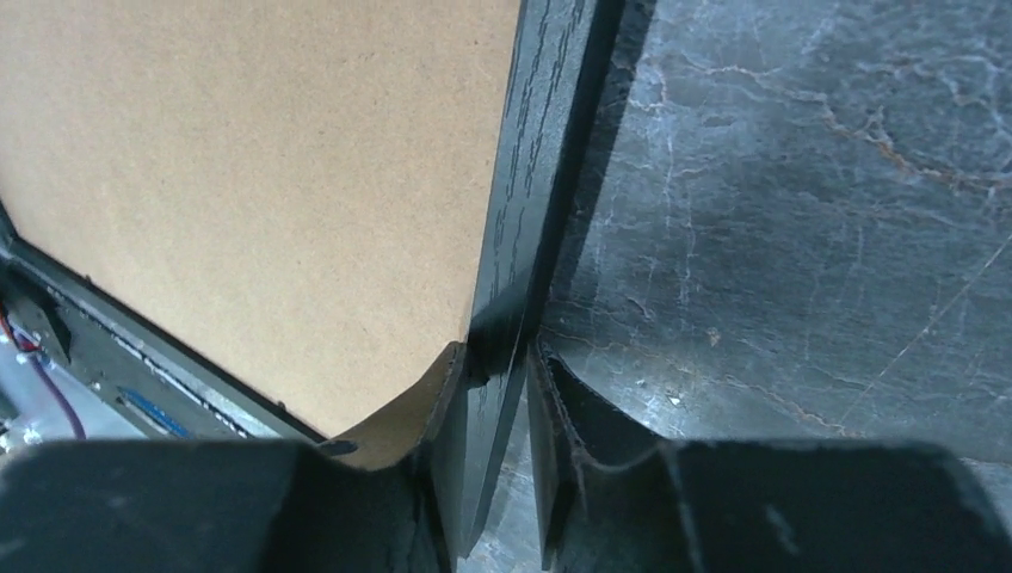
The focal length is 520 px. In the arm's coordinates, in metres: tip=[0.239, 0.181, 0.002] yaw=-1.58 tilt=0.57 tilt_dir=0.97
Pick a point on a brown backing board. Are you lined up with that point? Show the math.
Brown backing board: at (247, 142)
Going straight down, the gripper lands at: (497, 346)
Error right in the image ≈ -0.088 m
Error up in the image ≈ 0.047 m
Image right, in the arm's axes = (cos(yaw), sin(yaw)) = (cos(-1.58), sin(-1.58)) = (-0.009, -1.000)
Image up, in the arm's axes = (-sin(yaw), cos(yaw)) = (1.000, -0.009)
Move = error right * image right + error up * image up = -0.088 * (-0.009, -1.000) + 0.047 * (1.000, -0.009) = (0.048, 0.088) m
New position = tip + move = (0.239, 0.181) + (0.048, 0.088) = (0.287, 0.269) m
Length of the move = sqrt(0.048^2 + 0.088^2) = 0.100 m
Lined up (within 0.02 m)? 0.100 >= 0.02, so no
